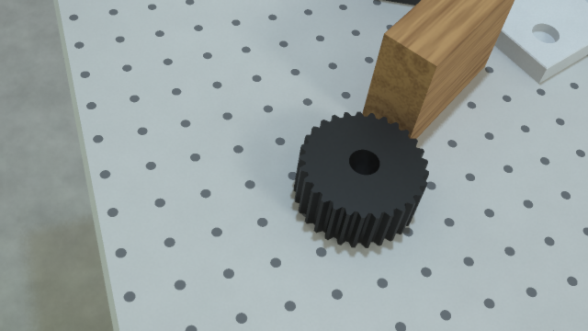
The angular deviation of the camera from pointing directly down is 36 degrees.
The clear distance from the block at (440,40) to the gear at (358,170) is 0.8 centimetres.
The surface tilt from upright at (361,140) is 90 degrees.
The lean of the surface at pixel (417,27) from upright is 90 degrees.
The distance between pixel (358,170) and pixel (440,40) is 5.8 centimetres.
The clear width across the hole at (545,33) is 1.3 centimetres.
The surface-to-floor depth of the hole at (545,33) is 0.5 centimetres.
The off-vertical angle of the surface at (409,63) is 0 degrees.
